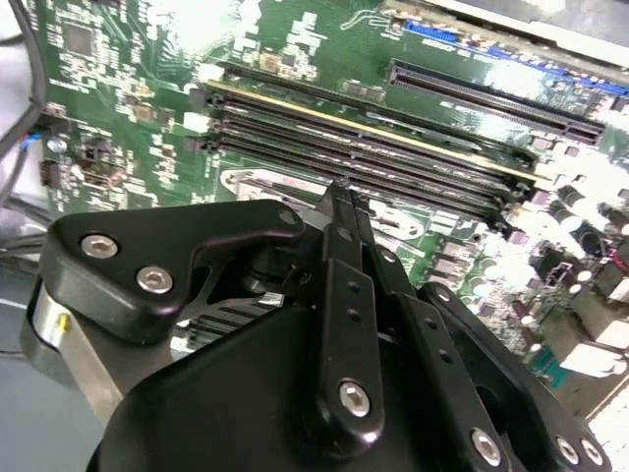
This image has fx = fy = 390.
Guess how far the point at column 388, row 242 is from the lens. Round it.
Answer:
About 20 cm.
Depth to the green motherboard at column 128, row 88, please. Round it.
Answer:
About 17 cm.
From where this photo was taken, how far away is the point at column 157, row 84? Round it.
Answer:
About 17 cm.
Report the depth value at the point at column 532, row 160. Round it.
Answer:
About 16 cm.
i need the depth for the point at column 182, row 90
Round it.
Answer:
About 17 cm.
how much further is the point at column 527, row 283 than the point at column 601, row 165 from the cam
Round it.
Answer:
About 3 cm.
